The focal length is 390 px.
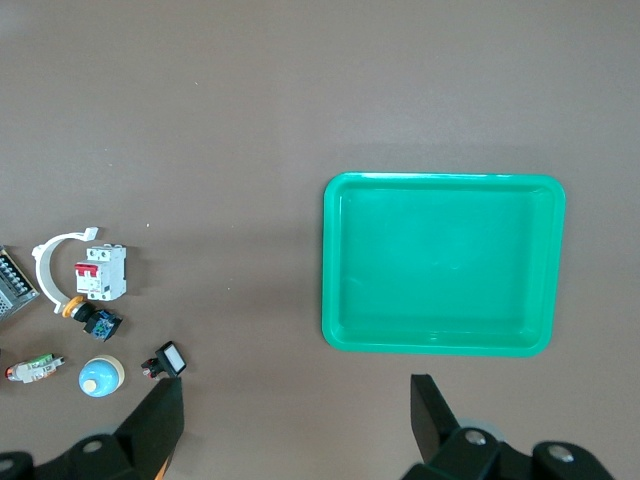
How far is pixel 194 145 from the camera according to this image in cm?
57.3

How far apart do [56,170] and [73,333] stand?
0.264 m

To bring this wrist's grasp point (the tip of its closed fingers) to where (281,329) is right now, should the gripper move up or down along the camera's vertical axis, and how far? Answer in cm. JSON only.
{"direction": "down", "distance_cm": 7.8}

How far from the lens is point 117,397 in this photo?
0.645 metres

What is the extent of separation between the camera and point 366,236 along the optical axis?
577mm

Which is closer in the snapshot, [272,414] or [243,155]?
[243,155]

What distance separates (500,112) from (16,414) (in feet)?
3.018

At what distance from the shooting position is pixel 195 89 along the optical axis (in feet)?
1.838

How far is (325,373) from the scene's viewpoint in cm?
61.4

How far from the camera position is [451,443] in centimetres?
10.3

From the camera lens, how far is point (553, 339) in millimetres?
582

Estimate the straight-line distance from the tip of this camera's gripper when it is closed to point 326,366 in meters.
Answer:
0.470

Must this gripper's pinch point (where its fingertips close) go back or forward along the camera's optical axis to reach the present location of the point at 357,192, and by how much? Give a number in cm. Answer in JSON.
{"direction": "forward", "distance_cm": 40.4}

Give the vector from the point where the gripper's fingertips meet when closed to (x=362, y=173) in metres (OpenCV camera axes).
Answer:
(0.067, -0.156, 0.383)

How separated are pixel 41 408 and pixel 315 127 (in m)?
0.659

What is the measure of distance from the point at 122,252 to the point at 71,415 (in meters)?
0.313

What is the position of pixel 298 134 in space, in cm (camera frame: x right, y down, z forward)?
(-3.5, -15.5, 56.1)

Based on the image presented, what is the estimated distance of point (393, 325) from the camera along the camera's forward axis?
1.954ft

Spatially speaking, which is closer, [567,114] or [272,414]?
[567,114]

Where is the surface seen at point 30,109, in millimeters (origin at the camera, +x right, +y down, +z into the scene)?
(-442, -200, 580)

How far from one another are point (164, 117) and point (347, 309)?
15.65 inches

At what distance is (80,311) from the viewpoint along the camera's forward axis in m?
0.593

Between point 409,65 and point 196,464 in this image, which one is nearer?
point 409,65

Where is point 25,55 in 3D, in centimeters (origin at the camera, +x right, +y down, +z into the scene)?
(-43.9, -27.6, 56.8)
